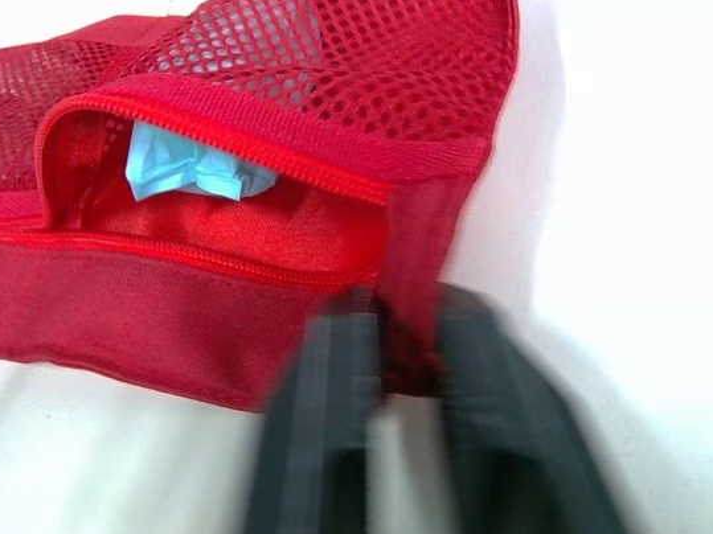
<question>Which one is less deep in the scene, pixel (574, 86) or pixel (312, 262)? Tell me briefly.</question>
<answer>Looking at pixel (574, 86) and pixel (312, 262), what sits nearer the lens is pixel (312, 262).</answer>
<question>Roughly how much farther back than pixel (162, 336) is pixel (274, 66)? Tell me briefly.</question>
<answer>Behind pixel (162, 336), at a greater camera distance, sits pixel (274, 66), by 0.022 m.</answer>
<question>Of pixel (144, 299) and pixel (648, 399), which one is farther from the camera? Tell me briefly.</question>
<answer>Checking pixel (648, 399) against pixel (144, 299), the farther from the camera turns out to be pixel (144, 299).</answer>
